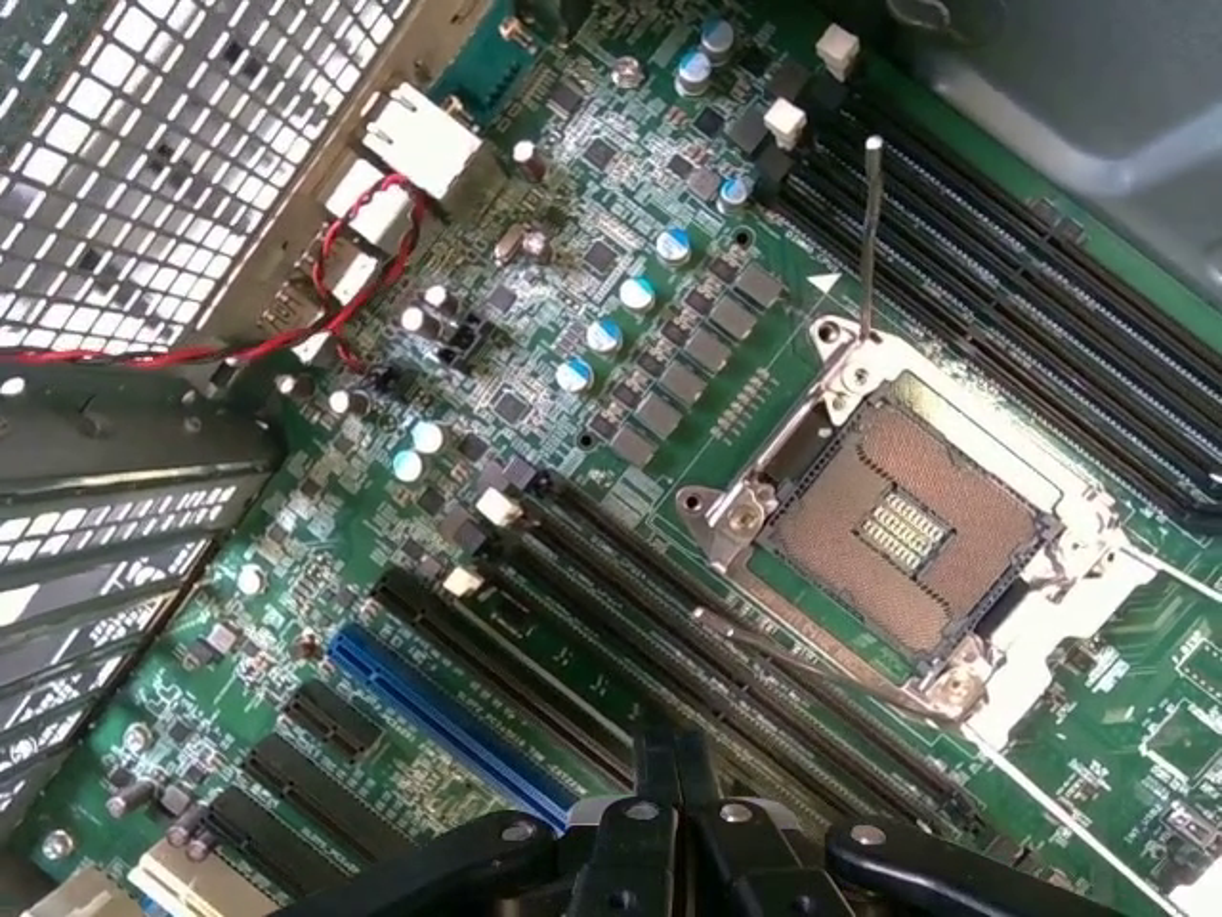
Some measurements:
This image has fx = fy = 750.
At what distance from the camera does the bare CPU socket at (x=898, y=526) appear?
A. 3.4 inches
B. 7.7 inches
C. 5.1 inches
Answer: B.
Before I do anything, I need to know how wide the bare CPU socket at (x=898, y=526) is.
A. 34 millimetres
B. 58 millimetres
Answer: B.
